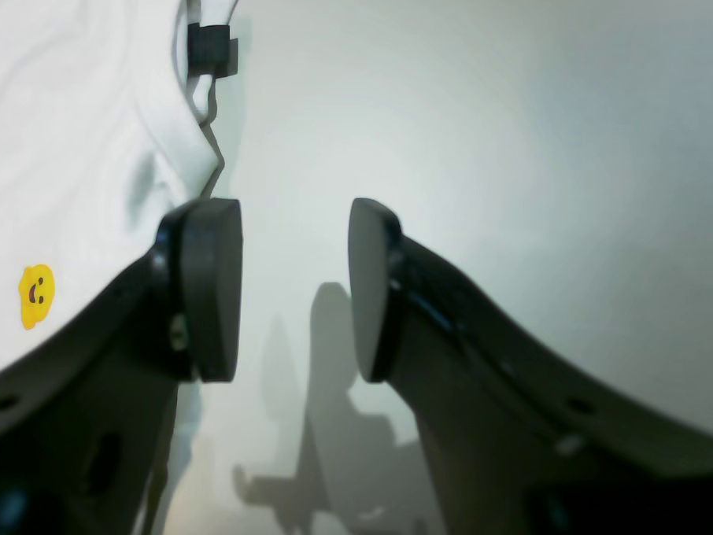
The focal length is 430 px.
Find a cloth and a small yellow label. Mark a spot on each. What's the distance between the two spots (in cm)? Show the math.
Cloth: pixel (13, 150), depth ~ 24.3 cm
Small yellow label: pixel (38, 276), depth ~ 23.0 cm
Gap in the image plane ~ 7.4 cm
Depth gap = 24.3 - 23.0 = 1.3 cm
Distance = sqrt(gap in the image plane**2 + depth gap**2) = sqrt(7.4**2 + 1.3**2) = 7.5 cm
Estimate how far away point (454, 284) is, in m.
0.08
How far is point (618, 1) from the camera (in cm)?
17.1
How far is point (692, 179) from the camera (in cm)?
16.0
